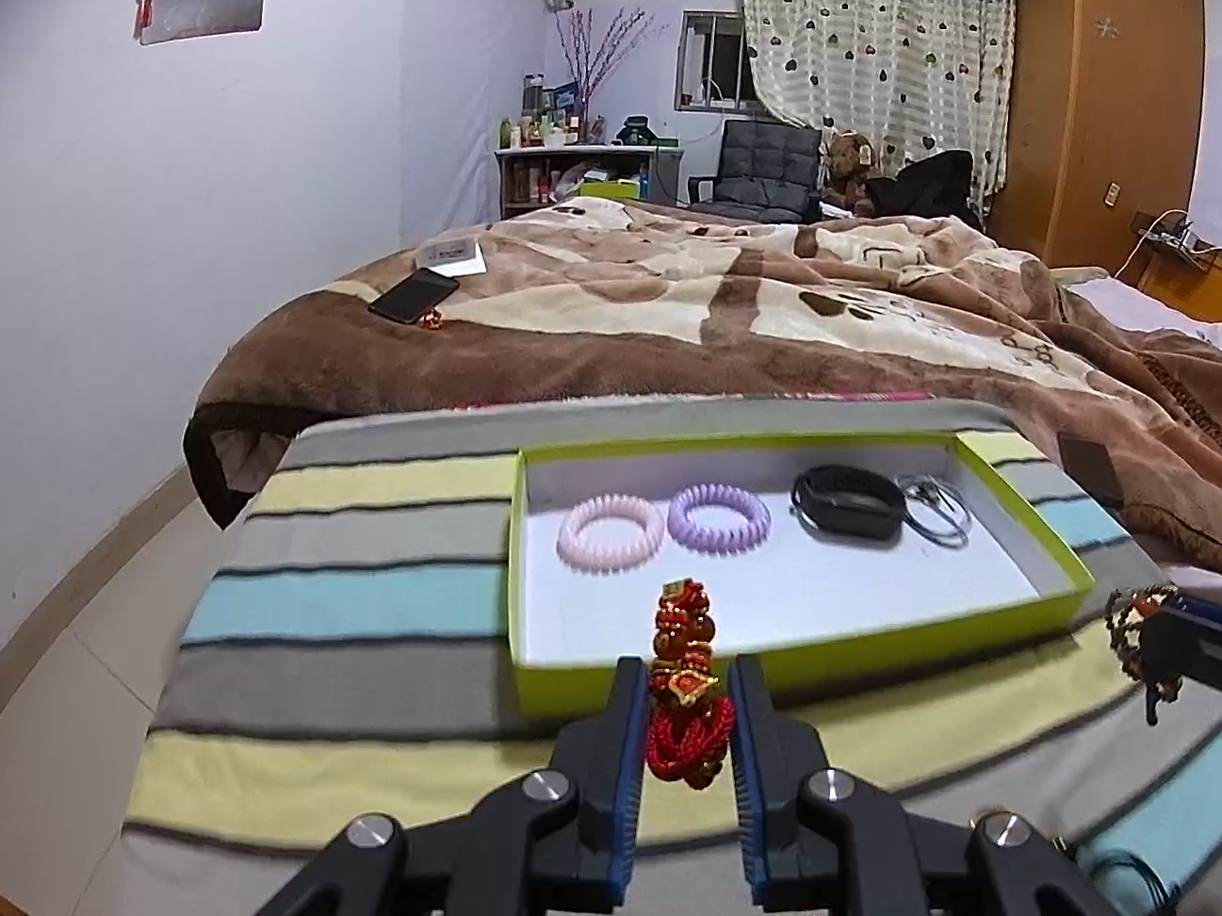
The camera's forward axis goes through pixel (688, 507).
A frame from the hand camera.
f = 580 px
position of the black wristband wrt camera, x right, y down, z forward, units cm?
(8.4, -1.3, 30.4)
